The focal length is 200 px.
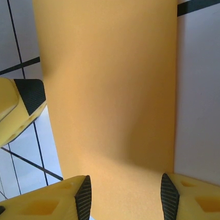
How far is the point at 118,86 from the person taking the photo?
96mm

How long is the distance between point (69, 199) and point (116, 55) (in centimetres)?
6.2

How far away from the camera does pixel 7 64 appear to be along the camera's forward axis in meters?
0.212

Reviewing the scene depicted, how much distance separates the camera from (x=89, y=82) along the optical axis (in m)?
0.110

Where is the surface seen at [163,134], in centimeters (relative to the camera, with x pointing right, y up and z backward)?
(2.3, -1.0, -8.5)

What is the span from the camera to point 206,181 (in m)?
0.078

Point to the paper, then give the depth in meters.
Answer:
(113, 87), 0.098 meters

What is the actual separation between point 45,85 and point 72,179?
0.303ft

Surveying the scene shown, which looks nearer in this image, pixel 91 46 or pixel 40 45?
pixel 91 46

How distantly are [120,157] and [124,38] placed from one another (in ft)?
0.190

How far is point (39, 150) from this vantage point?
0.655ft

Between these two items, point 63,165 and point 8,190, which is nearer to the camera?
point 63,165

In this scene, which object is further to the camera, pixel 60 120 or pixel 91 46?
pixel 60 120

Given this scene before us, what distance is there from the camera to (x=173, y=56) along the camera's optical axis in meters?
0.075

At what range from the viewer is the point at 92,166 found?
125mm

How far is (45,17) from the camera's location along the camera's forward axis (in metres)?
0.132

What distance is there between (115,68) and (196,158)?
5.2cm

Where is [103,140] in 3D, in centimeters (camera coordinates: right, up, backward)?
(-0.4, -1.7, -11.3)
